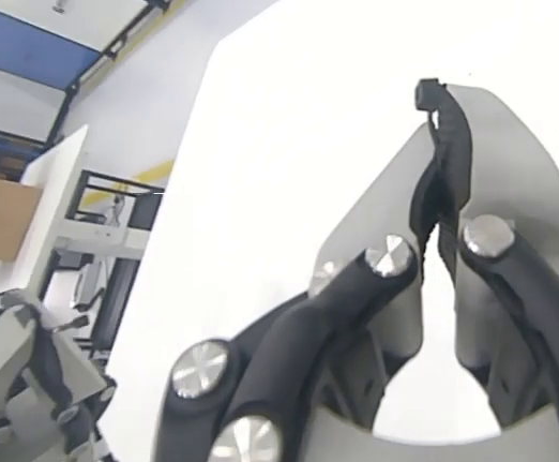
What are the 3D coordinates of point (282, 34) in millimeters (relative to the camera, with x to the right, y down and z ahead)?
(5, -240, 589)

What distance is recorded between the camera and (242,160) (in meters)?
0.586

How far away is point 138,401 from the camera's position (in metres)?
0.639

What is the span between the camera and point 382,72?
39.4 centimetres

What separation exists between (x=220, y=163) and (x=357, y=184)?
0.279 m

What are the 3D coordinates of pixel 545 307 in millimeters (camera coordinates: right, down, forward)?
(41, 12, 69)

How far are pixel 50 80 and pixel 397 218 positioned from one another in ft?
17.315

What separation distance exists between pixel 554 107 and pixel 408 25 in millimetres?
178

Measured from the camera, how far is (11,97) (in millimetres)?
4775

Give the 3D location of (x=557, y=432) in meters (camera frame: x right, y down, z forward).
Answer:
(0.036, 0.026, 0.060)

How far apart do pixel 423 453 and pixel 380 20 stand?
41.8 cm

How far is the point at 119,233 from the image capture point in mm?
1885

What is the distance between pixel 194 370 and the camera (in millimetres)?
83

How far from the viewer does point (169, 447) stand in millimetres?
79

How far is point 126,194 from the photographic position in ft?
8.184

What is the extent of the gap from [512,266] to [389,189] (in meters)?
0.032

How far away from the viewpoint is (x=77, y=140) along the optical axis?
1.635 meters
